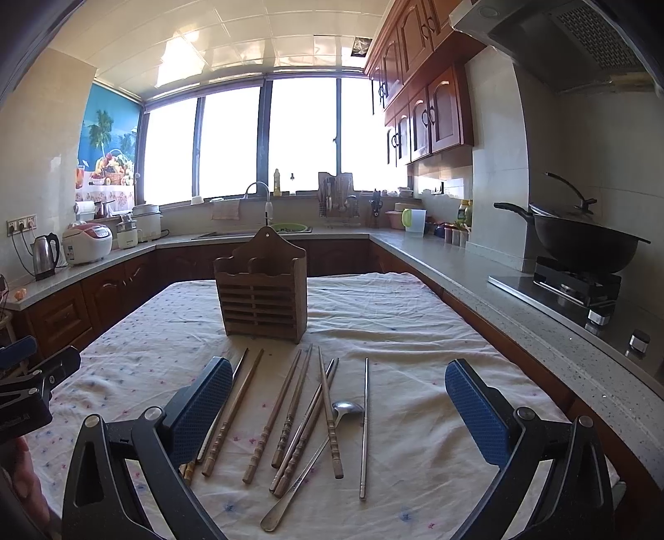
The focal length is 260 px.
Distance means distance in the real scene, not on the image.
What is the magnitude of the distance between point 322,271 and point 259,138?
1.387 m

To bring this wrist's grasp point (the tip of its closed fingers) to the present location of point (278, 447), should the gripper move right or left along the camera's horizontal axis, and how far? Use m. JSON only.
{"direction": "left", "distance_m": 0.058}

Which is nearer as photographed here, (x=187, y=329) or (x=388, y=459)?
(x=388, y=459)

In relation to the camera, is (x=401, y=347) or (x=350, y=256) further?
(x=350, y=256)

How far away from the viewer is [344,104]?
1.893 metres

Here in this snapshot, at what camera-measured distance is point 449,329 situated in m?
0.445

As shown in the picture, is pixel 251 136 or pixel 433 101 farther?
pixel 251 136

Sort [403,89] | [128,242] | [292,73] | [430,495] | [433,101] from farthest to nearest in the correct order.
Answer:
1. [292,73]
2. [128,242]
3. [403,89]
4. [433,101]
5. [430,495]

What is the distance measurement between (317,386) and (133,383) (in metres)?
0.274

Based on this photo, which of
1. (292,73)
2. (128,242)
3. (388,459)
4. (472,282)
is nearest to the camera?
(388,459)

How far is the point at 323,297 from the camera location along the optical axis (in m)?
0.617

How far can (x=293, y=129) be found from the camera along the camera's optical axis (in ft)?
6.333

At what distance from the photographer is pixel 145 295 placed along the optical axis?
1274 mm

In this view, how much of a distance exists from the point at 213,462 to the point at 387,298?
50.8cm

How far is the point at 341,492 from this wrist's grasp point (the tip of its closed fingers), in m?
0.140

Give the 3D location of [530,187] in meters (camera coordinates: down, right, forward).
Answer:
(-0.301, 0.597, 0.578)

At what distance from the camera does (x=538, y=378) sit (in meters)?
0.269

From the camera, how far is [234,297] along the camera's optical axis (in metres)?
0.405

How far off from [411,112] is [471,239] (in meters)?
0.932

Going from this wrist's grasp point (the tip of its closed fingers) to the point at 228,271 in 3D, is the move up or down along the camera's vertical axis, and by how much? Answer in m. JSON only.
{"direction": "up", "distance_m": 0.060}

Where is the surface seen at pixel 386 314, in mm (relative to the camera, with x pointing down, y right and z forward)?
(60, 103, 523)

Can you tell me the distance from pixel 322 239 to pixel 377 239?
1.157 ft

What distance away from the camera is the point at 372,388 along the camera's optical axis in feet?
0.992

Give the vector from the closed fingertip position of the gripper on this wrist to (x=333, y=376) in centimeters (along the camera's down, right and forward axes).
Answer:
(8.5, -0.6, 19.9)

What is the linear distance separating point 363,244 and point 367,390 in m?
1.285

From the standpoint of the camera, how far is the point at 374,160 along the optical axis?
2.061 meters

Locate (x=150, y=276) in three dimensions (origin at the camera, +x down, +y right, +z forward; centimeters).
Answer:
(-5.7, -121.1, 133.6)
